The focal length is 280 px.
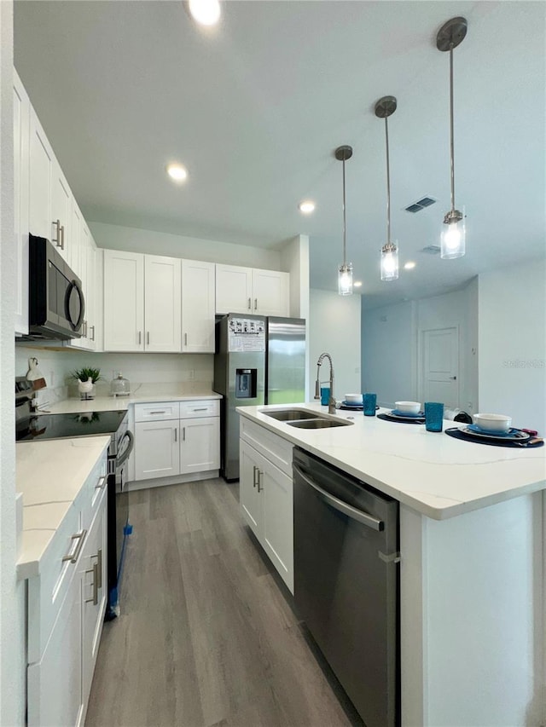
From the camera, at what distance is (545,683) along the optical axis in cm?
96

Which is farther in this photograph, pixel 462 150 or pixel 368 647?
pixel 462 150

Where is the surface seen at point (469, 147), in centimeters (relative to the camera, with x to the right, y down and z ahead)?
(142, -156, 206)

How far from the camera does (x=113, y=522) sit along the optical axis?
150 centimetres

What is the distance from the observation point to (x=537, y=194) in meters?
2.70

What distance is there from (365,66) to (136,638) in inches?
120

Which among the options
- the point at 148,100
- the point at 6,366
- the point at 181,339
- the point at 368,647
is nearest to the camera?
the point at 6,366

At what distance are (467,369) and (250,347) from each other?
4841 mm

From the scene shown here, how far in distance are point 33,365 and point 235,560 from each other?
6.34 feet

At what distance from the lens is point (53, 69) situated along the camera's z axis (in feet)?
4.88

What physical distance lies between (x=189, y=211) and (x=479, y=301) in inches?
194

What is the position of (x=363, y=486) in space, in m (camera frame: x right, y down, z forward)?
(0.30, 0.40, 0.93)

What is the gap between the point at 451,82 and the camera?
4.70 ft

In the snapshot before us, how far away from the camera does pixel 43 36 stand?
4.38ft

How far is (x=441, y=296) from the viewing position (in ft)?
21.2

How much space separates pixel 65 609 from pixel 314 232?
3.68 meters

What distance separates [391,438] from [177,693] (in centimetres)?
133

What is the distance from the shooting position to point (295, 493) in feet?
4.44

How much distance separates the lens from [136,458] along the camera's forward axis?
282cm

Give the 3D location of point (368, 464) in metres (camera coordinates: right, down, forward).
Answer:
(0.32, 0.34, 0.96)

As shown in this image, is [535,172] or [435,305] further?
[435,305]

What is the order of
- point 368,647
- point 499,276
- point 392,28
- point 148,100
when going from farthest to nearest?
point 499,276 > point 148,100 > point 392,28 > point 368,647

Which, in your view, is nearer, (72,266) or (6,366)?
(6,366)
